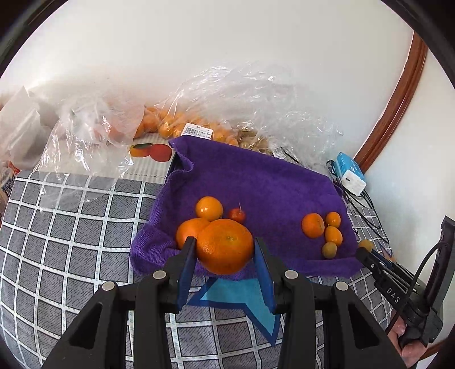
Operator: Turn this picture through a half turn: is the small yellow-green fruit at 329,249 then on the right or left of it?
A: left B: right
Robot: A
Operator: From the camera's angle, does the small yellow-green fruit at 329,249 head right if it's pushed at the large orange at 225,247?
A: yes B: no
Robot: B
